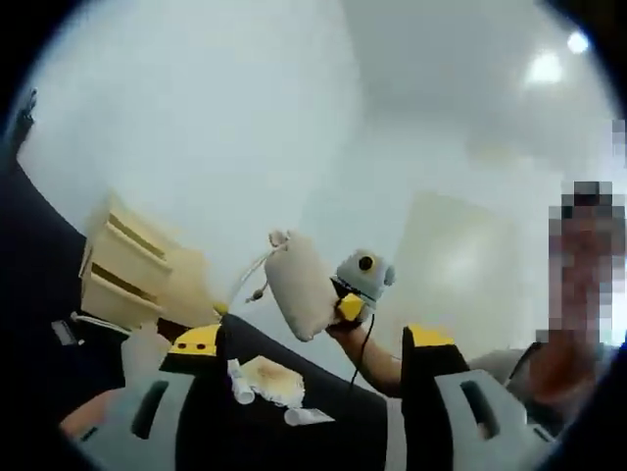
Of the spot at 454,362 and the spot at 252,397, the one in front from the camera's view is the spot at 454,362.
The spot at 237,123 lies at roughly 57.8 centimetres from the camera.
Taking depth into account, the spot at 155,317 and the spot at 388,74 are 158.6 centimetres apart.
